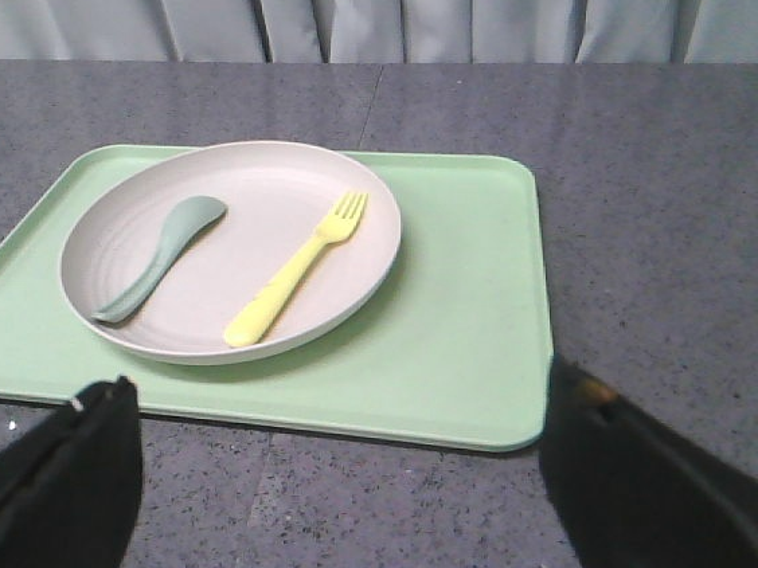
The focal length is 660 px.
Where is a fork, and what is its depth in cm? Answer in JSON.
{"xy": [338, 224], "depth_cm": 47.1}
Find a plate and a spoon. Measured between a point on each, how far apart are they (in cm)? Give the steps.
Plate: pixel (278, 187), depth ≈ 51.4 cm
Spoon: pixel (198, 211), depth ≈ 48.1 cm
Difference in the image plane ≈ 6.0 cm
Depth difference = 51.4 - 48.1 = 3.3 cm
Total distance = √(difference in the image plane² + depth difference²) = √(6.0² + 3.3²) = 6.8 cm
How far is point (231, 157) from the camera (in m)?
0.525
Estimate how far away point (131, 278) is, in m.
0.453
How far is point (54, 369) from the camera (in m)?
0.395
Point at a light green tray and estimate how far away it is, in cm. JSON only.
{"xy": [440, 364], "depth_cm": 37.4}
